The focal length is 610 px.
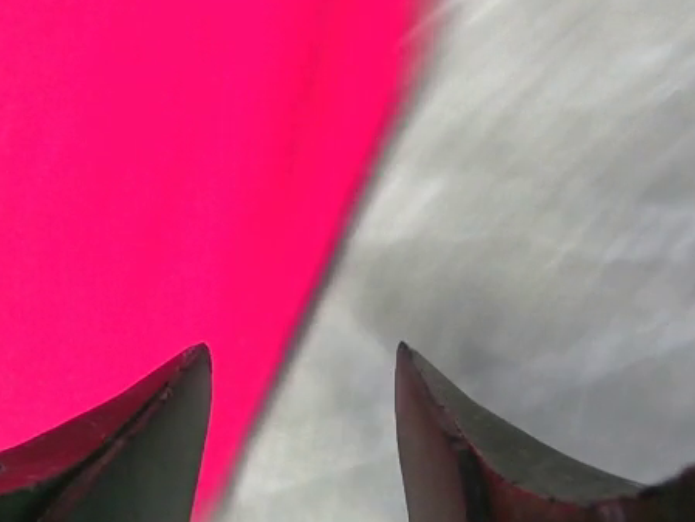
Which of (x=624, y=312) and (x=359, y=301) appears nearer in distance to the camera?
(x=624, y=312)

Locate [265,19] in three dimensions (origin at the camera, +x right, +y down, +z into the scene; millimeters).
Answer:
(-22, -63, 161)

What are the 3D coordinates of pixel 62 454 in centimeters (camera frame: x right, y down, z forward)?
(-3.8, 2.6, 7.9)

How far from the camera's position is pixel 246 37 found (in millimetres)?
165

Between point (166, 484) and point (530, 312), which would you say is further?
point (530, 312)

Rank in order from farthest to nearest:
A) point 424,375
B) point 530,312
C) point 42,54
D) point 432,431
1. point 42,54
2. point 530,312
3. point 424,375
4. point 432,431

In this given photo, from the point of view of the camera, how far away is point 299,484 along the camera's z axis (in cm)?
21.1

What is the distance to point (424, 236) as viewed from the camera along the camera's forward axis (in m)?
0.17

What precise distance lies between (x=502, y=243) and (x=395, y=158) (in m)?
0.04

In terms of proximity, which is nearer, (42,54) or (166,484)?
(166,484)

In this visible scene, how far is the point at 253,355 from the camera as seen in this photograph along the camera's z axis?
19.8 cm

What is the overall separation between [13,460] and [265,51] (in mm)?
122

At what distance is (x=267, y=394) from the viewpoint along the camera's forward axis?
0.668 feet

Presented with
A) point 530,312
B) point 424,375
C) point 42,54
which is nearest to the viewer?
point 424,375

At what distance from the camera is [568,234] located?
159mm

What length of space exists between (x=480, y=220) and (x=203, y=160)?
3.24 inches

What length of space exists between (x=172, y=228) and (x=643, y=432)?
15.0 cm

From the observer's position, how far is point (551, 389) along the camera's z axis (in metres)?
0.17

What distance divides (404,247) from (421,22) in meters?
0.06

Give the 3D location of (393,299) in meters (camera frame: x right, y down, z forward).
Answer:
(0.013, 0.011, 0.179)

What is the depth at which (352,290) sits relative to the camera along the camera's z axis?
183 millimetres

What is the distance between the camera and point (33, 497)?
5.8cm

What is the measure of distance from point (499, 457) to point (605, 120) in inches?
3.93
